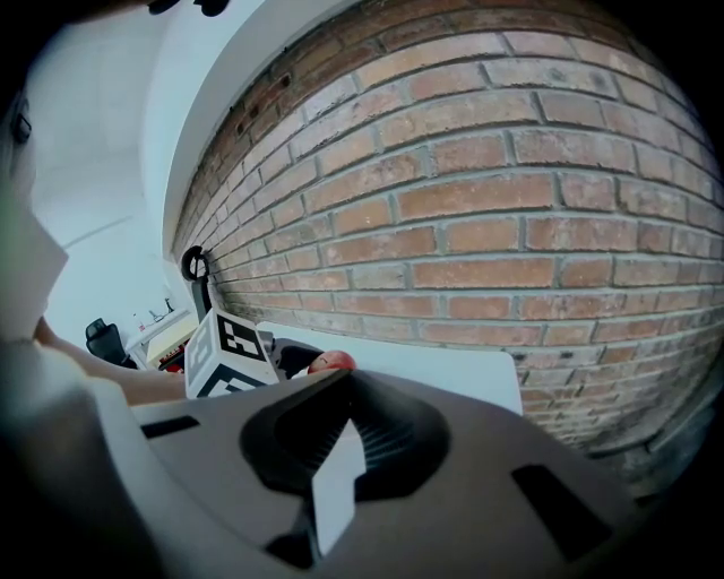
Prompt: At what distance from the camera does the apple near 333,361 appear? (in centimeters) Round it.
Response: 23 centimeters

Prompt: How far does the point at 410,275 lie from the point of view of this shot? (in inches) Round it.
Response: 11 inches

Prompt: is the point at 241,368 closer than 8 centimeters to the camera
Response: No

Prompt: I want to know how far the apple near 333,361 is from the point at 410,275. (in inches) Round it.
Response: 7 inches

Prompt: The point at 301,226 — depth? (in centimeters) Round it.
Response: 35 centimeters

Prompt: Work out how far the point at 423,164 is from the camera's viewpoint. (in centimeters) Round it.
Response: 20 centimeters

